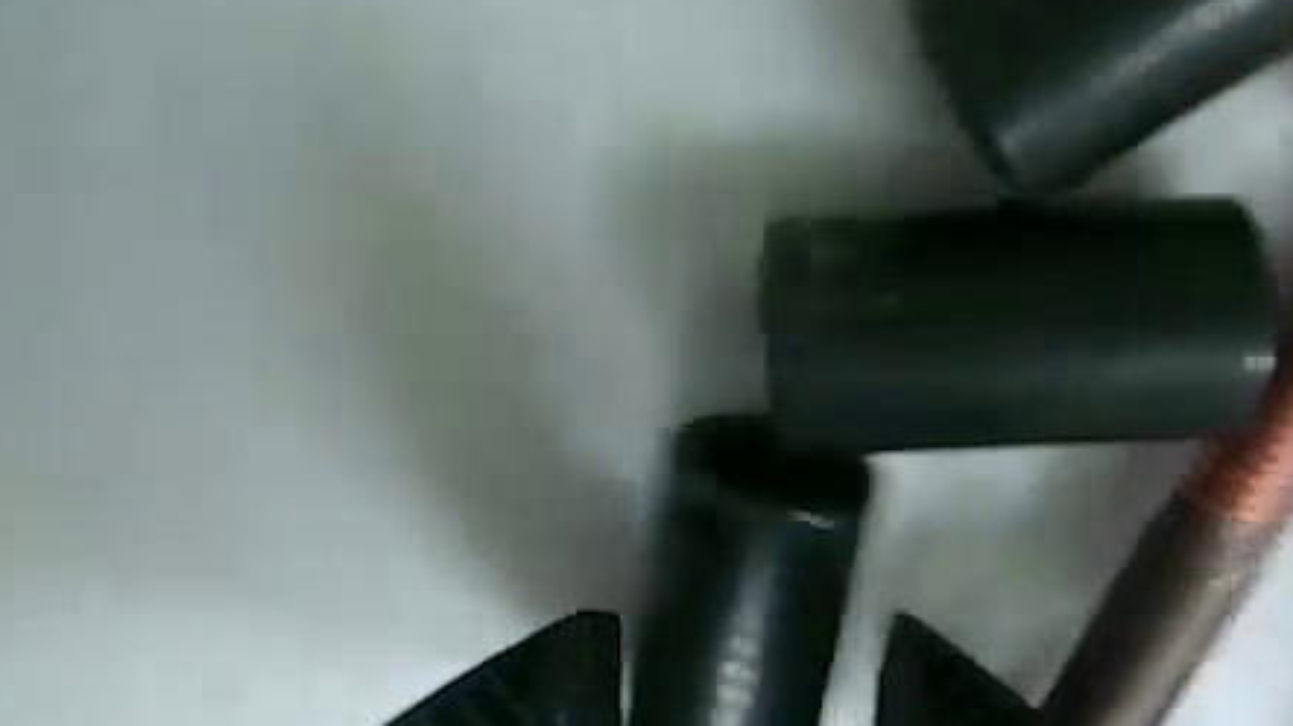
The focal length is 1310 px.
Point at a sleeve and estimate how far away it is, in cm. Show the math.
Location: (744, 607)
Edges: (638, 615), (836, 654)
Size in the image = sqrt((836 - 638)^2 + (654 - 615)^2) = 202 px
True size: about 1.9 cm
Distance = focal length * true size / size in the image = 1310 * 1.9 / 202 = 12.3 cm
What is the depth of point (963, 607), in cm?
12.8
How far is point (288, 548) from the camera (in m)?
0.129
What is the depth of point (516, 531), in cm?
12.6
